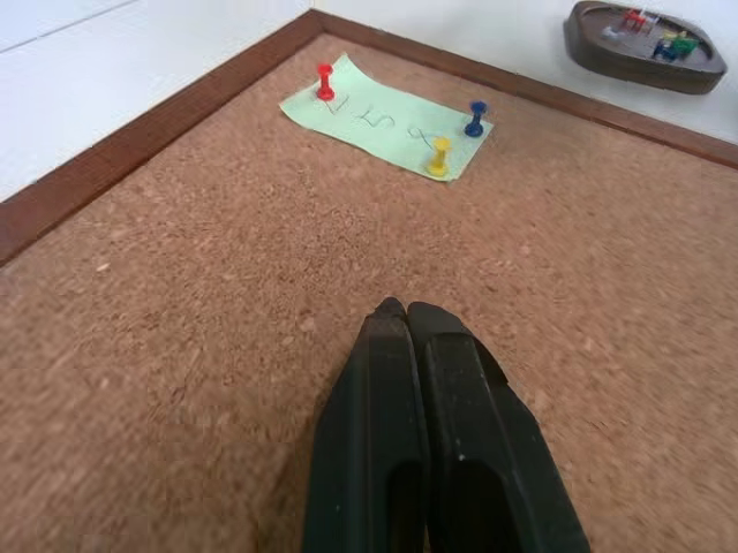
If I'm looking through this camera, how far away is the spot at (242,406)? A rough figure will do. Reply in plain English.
The spot at (242,406) sits 10 centimetres from the camera.

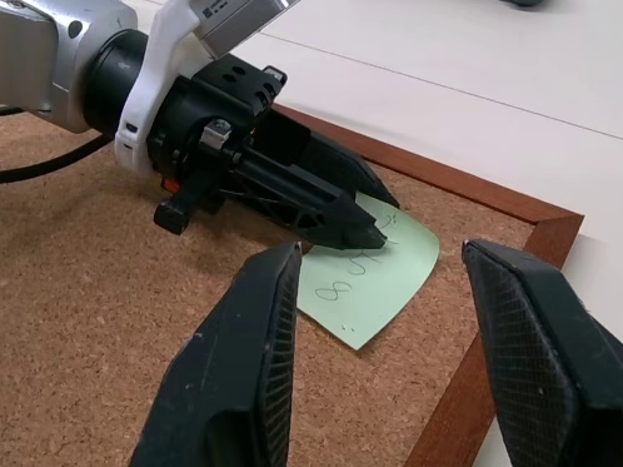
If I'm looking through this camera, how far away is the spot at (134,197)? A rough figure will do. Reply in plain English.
The spot at (134,197) sits 25 centimetres from the camera.

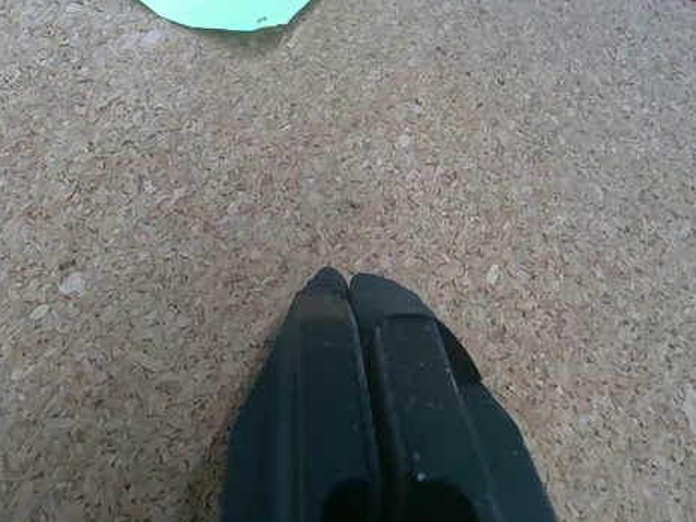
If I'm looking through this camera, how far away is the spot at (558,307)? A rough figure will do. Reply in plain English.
The spot at (558,307) sits 12 centimetres from the camera.

